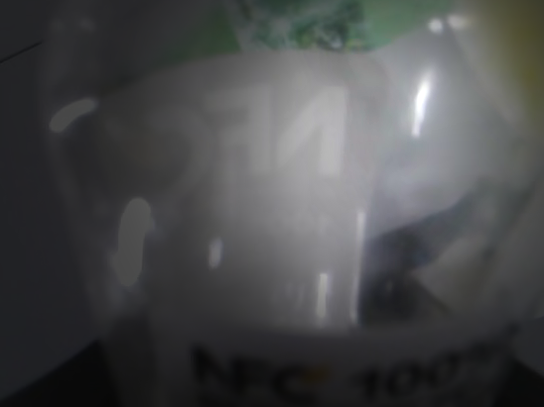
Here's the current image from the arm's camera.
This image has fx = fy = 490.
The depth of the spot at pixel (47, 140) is 28 centimeters.
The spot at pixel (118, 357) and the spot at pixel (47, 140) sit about 23 centimeters from each other.
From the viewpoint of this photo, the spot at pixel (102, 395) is 7 centimeters away.
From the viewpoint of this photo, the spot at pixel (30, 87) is 28 centimeters away.
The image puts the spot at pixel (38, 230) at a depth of 29 centimeters.
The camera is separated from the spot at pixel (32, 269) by 29 centimeters.
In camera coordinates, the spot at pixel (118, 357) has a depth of 8 centimeters.
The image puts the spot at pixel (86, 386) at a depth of 7 centimeters.
